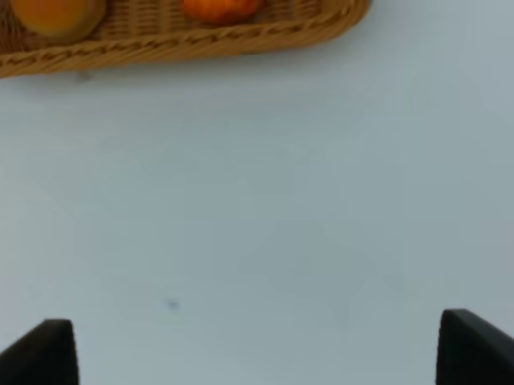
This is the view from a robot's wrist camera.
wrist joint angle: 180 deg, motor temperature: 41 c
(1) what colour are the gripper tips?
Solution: they're black.
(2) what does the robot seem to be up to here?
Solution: maybe moving items to or from a container
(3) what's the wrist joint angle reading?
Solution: the wrist joint angle is 180 degrees.
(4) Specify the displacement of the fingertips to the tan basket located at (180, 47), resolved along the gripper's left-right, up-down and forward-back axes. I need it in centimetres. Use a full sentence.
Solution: For the jaws to reach the tan basket located at (180, 47), they need to travel 4 cm to the left, 4 cm up and 25 cm forward.
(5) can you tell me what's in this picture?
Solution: it's a blurry view of a pale, mostly empty surface with part of a woven basket holding a couple of roundish orange things at the top, and dark gripper tips in the bottom corners.
